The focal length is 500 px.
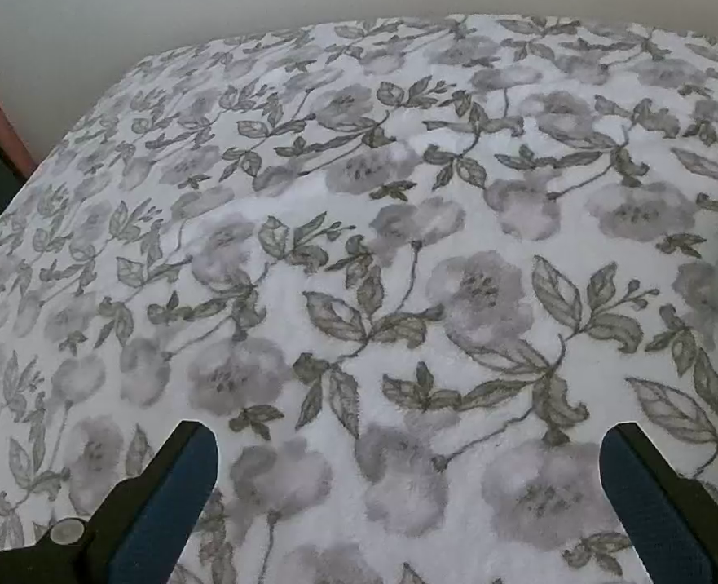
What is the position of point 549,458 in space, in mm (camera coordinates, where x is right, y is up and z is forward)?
(96, -86, 232)

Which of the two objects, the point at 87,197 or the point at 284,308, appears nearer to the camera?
the point at 284,308

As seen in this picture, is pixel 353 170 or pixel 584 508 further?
pixel 353 170

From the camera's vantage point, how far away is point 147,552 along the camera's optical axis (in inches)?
3.00

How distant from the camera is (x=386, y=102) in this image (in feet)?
1.481

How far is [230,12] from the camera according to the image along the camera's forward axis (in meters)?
0.684

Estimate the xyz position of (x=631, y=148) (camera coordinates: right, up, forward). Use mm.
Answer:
(207, 111, 333)

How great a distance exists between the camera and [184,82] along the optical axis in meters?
0.637

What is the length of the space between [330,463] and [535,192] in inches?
9.02

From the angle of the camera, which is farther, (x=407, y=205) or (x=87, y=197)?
(x=87, y=197)

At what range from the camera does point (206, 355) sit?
33.7 cm

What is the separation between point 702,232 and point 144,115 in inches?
25.80

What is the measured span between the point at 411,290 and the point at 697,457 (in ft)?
0.654

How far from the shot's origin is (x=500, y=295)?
0.296 m

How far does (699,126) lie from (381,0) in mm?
442

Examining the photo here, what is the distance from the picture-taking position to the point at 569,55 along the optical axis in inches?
16.72

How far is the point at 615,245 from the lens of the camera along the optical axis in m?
0.291
